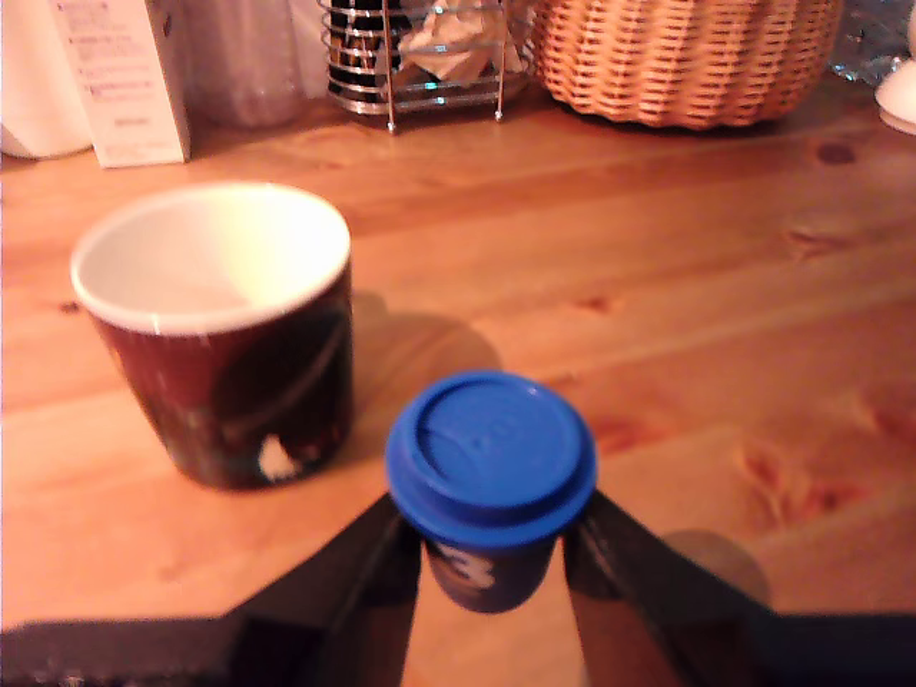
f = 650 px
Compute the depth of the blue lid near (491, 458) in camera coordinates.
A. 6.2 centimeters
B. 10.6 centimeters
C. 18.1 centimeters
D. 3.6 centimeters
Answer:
B
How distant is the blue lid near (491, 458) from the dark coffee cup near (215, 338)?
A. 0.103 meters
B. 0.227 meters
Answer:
A
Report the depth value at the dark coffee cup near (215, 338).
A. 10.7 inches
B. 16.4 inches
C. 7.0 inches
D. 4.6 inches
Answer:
C
